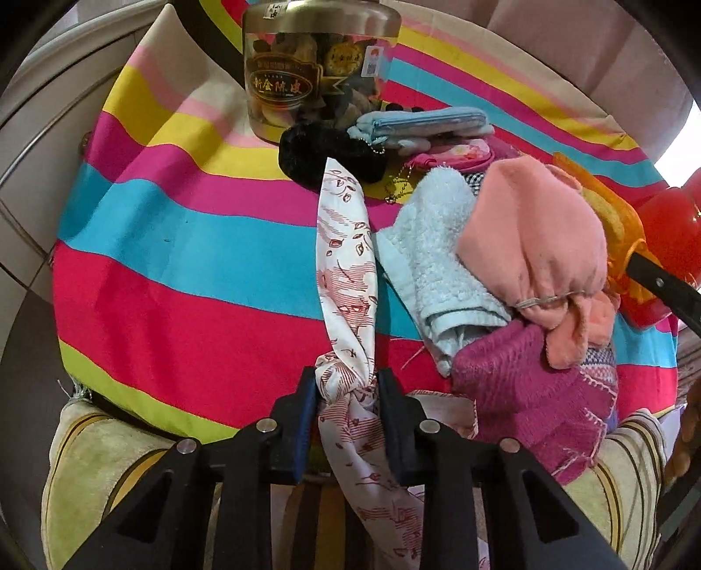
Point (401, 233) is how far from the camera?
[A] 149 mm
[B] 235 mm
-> A
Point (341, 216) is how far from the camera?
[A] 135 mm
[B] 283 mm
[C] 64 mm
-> A
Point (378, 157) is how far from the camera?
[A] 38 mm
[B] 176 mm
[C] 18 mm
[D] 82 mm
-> B
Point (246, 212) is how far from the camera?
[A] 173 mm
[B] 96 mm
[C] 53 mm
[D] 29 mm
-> A
